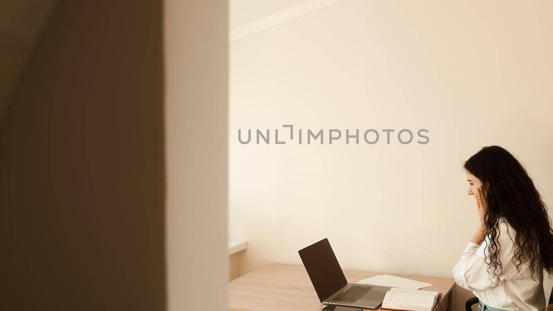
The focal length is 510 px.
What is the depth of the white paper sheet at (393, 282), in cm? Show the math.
Edges: (367, 278), (430, 286)
Physical size: about 33.5 cm
Size in the image = sqrt((430 - 367)^2 + (286 - 278)^2) = 64 px
Distance = focal length * physical size / size in the image = 510 * 33.5 / 64 = 267.0 cm
